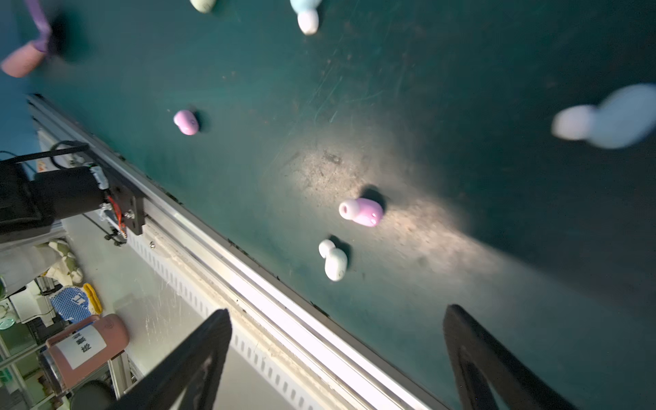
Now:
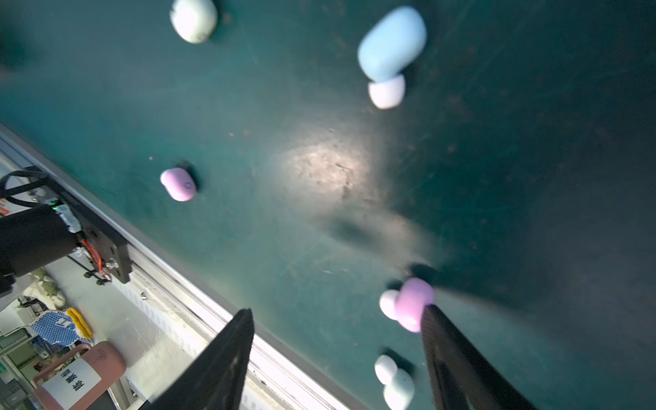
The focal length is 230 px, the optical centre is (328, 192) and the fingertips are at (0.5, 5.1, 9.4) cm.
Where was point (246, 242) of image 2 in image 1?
[233, 166]
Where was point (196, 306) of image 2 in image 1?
[195, 245]
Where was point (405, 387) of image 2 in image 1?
[338, 256]
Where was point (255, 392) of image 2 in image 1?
[238, 322]
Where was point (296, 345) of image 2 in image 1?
[269, 258]
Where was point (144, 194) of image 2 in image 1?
[160, 144]
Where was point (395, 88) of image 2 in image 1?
[311, 17]
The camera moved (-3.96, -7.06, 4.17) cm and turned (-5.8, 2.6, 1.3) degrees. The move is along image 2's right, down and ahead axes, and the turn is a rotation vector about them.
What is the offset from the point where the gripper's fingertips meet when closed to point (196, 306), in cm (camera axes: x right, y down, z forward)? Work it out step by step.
Same point in image 1: (195, 245)
Lens distortion: small
Corrected for the turn = (195, 245) rotated by (5.8, -2.6, -1.3) degrees = (184, 225)
Shift in y = 225 - 306 = -81 px
Pixels from centre = 225 - 192 = 33 px
Depth = (focal length * move down - pixels from centre * move ahead) / shift = (230 * (-7.06) - 33 * 4.17) / (-81) = (-1623.8 - 137.61) / (-81) = -1761.41 / (-81) = 21.7 cm
Right of the camera ≈ -12.5 cm
Down from the camera ≈ 10.2 cm
Offset = (right, down, depth) - fingertips = (-12.5, 10.2, 21.7) - (0.5, 5.1, 9.4) = (-13.0, 5.1, 12.3) cm
Between the fingers? no
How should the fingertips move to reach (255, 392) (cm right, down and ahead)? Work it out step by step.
Same point in image 1: (238, 322)
Lens distortion: small
Corrected for the turn = (238, 322) rotated by (5.8, -2.6, -1.3) degrees = (233, 297)
Shift in y = 297 - 392 = -95 px
Pixels from centre = 297 - 192 = 105 px
Depth = (focal length * move down - pixels from centre * move ahead) / shift = (230 * (-7.06) - 105 * 4.17) / (-95) = (-1623.8 - 437.85) / (-95) = -2061.65 / (-95) = 21.7 cm
Right of the camera ≈ -6.9 cm
Down from the camera ≈ 17.7 cm
Offset = (right, down, depth) - fingertips = (-6.9, 17.7, 21.7) - (0.5, 5.1, 9.4) = (-7.4, 12.6, 12.3) cm
Between the fingers? no
